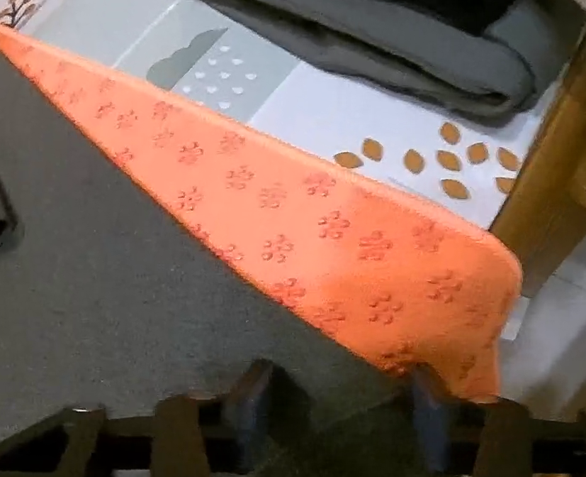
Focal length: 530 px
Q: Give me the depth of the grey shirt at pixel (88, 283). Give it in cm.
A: 18.8 centimetres
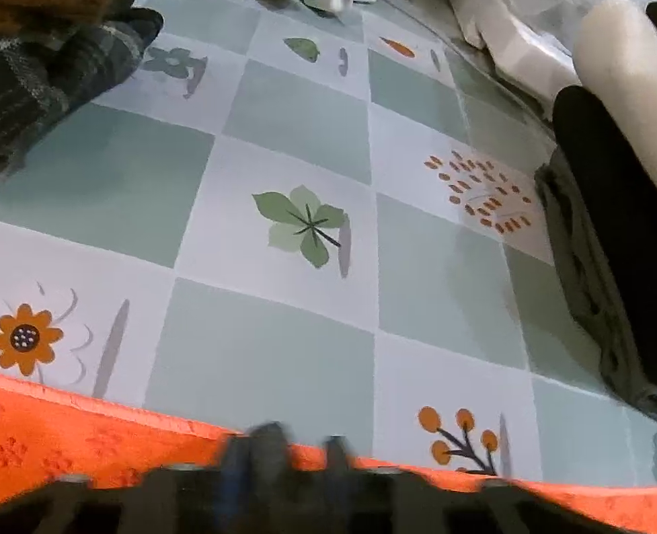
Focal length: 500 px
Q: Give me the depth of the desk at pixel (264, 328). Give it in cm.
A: 21.6 centimetres
